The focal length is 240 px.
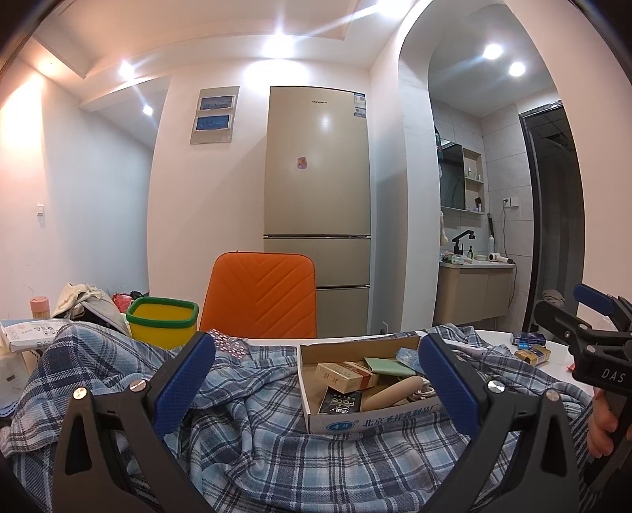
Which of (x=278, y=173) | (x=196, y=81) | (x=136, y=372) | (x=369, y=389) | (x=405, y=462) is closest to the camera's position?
(x=136, y=372)

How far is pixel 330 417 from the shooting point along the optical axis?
0.222m

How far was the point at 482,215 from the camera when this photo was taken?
182.4cm

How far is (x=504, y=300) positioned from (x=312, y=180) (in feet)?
5.515

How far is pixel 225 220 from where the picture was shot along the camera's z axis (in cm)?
154.4

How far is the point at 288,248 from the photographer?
1118 millimetres

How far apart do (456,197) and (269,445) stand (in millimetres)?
2082

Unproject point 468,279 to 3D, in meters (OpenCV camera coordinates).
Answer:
(0.995, 0.102, 1.349)

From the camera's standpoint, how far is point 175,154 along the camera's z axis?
56.30 inches

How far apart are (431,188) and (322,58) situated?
4.552 ft

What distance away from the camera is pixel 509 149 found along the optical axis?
1.472 meters

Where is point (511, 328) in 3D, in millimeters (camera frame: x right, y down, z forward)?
(1684, 555, 1520)

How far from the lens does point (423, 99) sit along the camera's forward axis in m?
1.210

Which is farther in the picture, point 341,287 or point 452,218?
point 452,218

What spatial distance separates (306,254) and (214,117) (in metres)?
1.285

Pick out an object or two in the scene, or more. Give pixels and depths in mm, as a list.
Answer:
- fridge [316,205]: 1118 mm
- crumpled blue plaid shirt [257,442]: 198 mm
- orange chair [261,300]: 707 mm

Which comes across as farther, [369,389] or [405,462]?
[369,389]

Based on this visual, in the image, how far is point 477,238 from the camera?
183.2 centimetres
